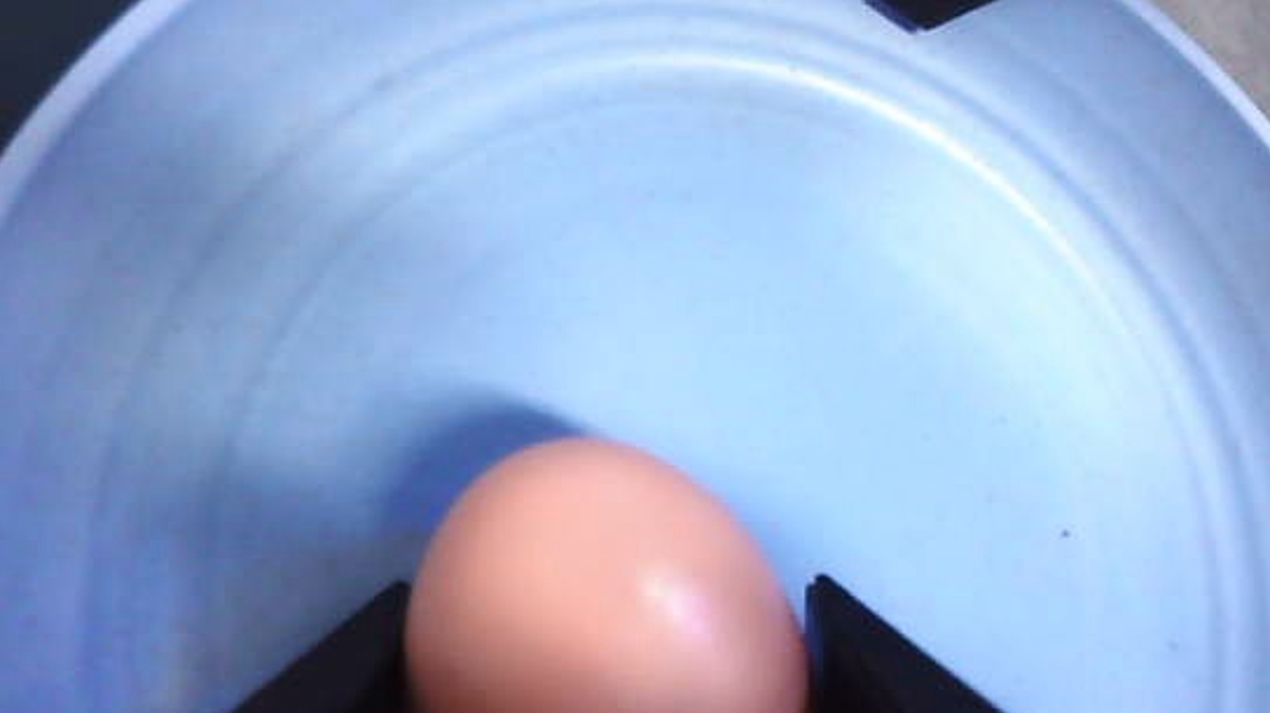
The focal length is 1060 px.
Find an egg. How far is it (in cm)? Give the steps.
Pixel: (613, 667)
Edge pixels: (408, 676), (808, 676)
Apparent span = 808 − 408 = 400 px
Real span ≈ 3.9 cm
Depth = focal length × real span / apparent span = 1060 × 3.9 / 400 = 10.3 cm
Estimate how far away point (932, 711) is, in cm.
9.2
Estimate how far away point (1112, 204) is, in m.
0.164
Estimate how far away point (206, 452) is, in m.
0.130
